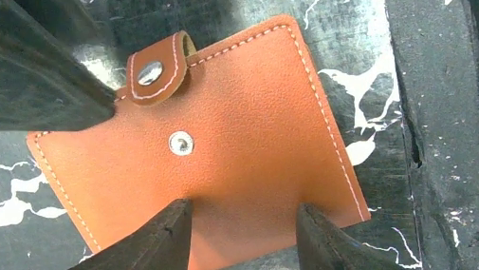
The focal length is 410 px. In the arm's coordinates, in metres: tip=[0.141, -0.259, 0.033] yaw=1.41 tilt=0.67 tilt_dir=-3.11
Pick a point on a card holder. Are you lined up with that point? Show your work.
Card holder: pixel (220, 136)
Spot straight below the gripper: (241, 210)
Gap right in the picture: about -0.006 m
Gap up in the picture: about 0.027 m
Picture right, in the arm's axes = (cos(yaw), sin(yaw)) = (cos(1.41), sin(1.41)) = (0.160, 0.987)
Picture up, in the arm's axes = (-sin(yaw), cos(yaw)) = (-0.987, 0.160)
Move = gap right * picture right + gap up * picture up = -0.006 * (0.160, 0.987) + 0.027 * (-0.987, 0.160) = (-0.028, -0.002) m
Target = tip + move = (0.141, -0.259) + (-0.028, -0.002) = (0.113, -0.261) m
Distance to move = sqrt((-0.028)^2 + (-0.002)^2) = 0.028 m
Lined up (within 0.02 m)? 0.028 >= 0.02, so no
